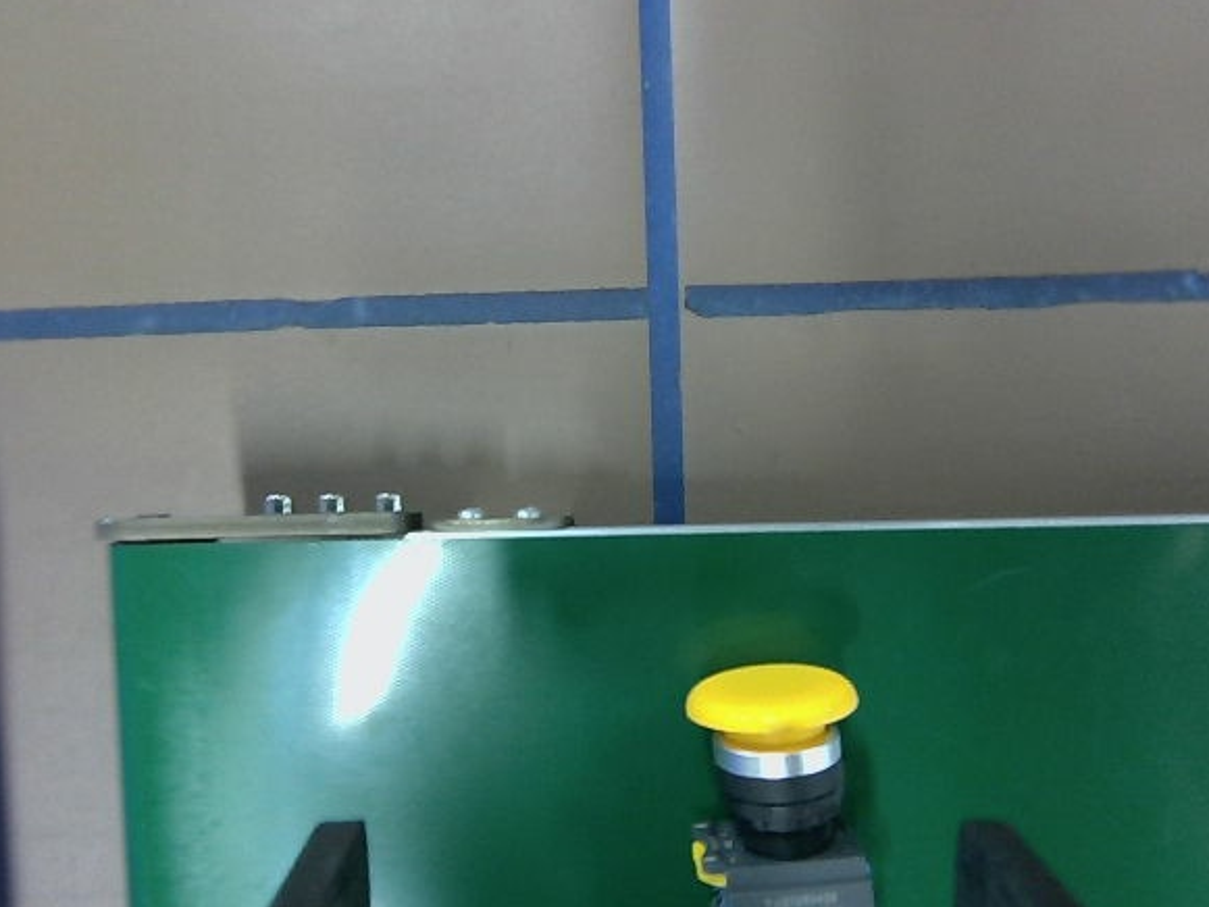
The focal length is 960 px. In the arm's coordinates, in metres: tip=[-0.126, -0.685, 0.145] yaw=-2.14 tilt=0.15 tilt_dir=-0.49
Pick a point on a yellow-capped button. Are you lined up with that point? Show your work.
Yellow-capped button: at (768, 708)
Where the gripper would land: (653, 734)
Offset right in the picture ≈ 0.027 m
Offset up in the picture ≈ 0.008 m
Picture right, in the arm's axes = (cos(yaw), sin(yaw)) = (cos(-2.14), sin(-2.14)) = (-0.539, -0.842)
Picture up, in the arm's axes = (-sin(yaw), cos(yaw)) = (0.842, -0.539)
Move = offset right × picture right + offset up × picture up = 0.027 × (-0.539, -0.842) + 0.008 × (0.842, -0.539) = (-0.008, -0.027) m
Goal = tip + move = (-0.126, -0.685) + (-0.008, -0.027) = (-0.134, -0.712) m
Distance to move = √((-0.008)² + (-0.027)²) = 0.028 m
Lined up (within 0.02 m)? 0.028 ≥ 0.02, so no
